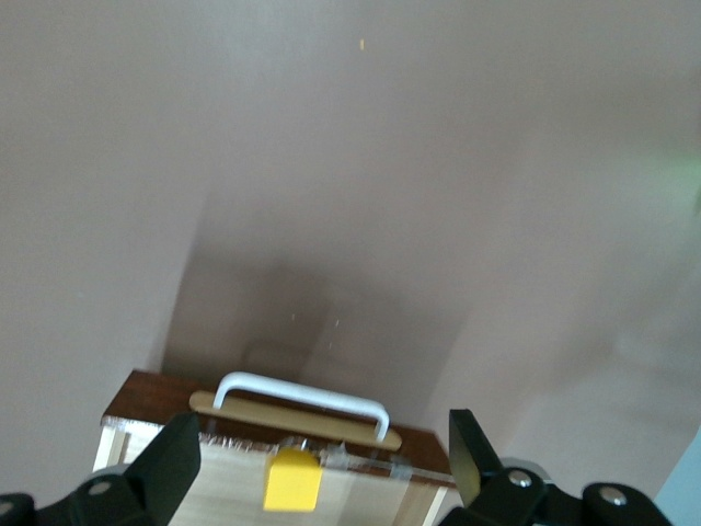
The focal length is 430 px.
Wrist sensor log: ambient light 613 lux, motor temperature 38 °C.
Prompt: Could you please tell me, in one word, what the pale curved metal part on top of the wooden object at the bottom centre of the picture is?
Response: Handle

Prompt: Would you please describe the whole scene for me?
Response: A wooden box-like object with a dark brown top edge, a pale metal handle and a yellow piece on its front sits at the bottom of the view, on or against a plain greyish surface. Two black gripper fingers reach in from the lower left and lower right. The object casts a soft shadow on the surface, and a light blue patch shows in the lower right corner.

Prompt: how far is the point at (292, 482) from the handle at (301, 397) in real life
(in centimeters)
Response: 7.9

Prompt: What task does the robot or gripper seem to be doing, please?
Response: Possibly reaching for a wooden box-like object

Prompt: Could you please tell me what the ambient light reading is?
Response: The ambient light reading is 613 lux.

